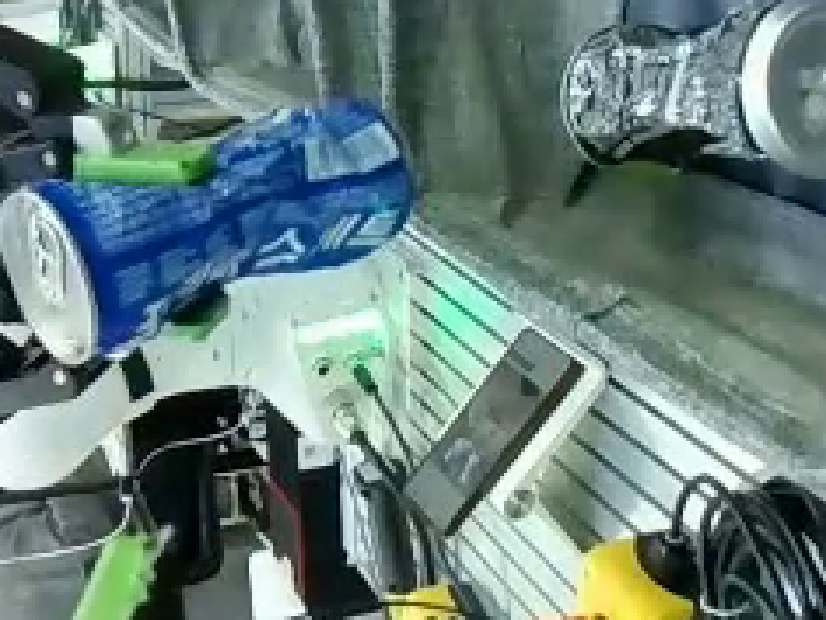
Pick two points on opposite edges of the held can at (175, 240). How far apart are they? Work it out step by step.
True span ~ 13.4 cm
Endpoints: (11, 287), (409, 174)
Span in pixels = sqrt((409 - 11)**2 + (287 - 174)**2) = 414 px
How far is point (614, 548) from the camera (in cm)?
73.1
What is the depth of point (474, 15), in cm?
49.2
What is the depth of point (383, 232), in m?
0.420
